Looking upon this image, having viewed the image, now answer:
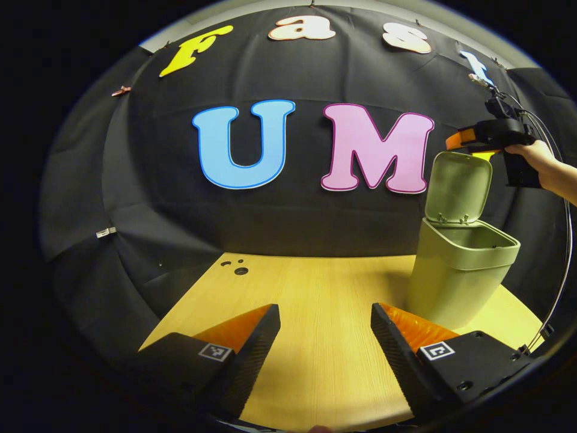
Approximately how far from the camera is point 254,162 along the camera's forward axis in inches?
20.42

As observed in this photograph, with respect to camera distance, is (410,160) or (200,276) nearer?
(410,160)

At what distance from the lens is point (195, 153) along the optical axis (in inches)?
20.43

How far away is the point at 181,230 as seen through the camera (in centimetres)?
63.4

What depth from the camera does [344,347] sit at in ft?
1.011

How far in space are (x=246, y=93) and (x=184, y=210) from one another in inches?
18.46

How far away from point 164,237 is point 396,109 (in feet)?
3.038

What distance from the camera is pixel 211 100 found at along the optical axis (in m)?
0.445

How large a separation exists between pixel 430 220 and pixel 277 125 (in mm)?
485

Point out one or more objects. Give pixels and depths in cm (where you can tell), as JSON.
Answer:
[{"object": "wooden table", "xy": [309, 288], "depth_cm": 53.4}, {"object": "thin cable", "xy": [569, 252]}, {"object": "pale green bin", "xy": [459, 270], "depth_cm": 21.1}]

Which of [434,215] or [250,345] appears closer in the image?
[250,345]

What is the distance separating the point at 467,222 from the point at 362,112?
0.453 metres

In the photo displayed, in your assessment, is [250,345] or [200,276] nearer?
[250,345]

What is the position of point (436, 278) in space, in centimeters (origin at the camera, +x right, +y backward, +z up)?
(27.6, -26.6, -13.5)

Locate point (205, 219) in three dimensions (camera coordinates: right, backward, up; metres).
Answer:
(-0.293, -0.627, -0.009)

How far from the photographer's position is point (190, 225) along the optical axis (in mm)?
635

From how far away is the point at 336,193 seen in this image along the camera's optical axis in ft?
1.816

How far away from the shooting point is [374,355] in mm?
268
